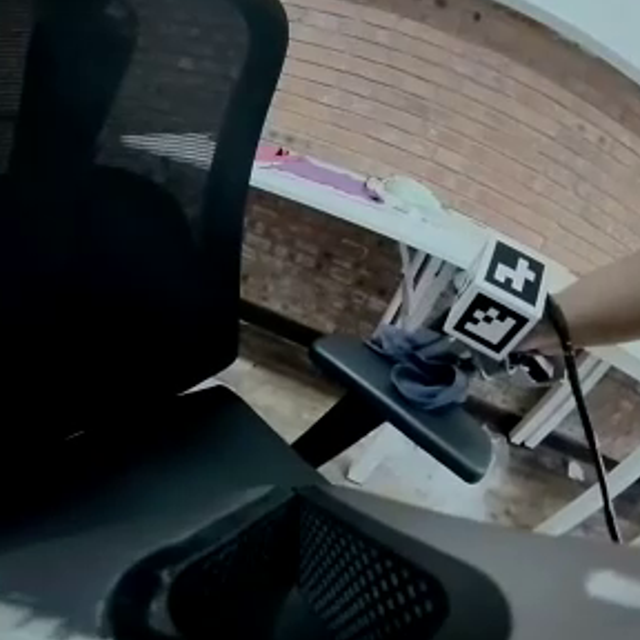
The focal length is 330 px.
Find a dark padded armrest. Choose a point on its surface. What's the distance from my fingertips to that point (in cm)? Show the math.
Where the fingertips would meet: pixel (311, 473), depth ≈ 11.0 cm
Dark padded armrest: pixel (447, 434), depth ≈ 32.3 cm
Ahead = object depth - fingertip depth = 32.3 - 11.0 = 21.3 cm
Right of the fingertips ≈ 15.9 cm
Down from the fingertips ≈ 6.8 cm
Total distance = sqrt(ahead^2 + right^2 + down^2) = sqrt(21.3^2 + 15.9^2 + 6.8^2) = 27.4 cm
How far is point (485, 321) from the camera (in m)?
0.27
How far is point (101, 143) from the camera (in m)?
0.25
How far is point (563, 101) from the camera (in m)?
0.76
